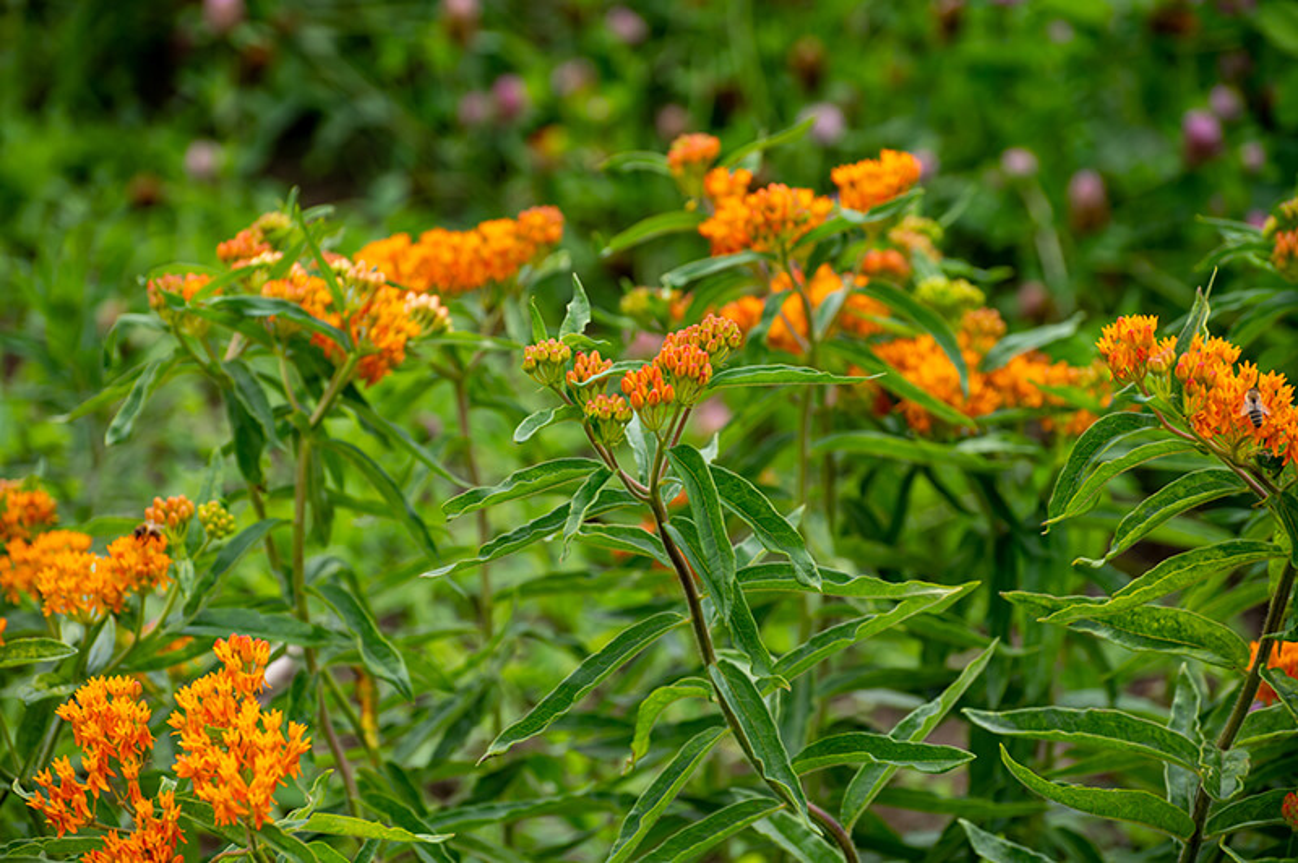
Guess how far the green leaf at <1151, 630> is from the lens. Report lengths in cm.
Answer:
50.0
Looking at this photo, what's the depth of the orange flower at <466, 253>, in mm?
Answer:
639
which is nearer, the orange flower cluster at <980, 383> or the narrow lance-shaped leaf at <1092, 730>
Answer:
narrow lance-shaped leaf
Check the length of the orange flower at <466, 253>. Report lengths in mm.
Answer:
74
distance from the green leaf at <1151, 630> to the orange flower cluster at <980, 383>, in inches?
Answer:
6.7
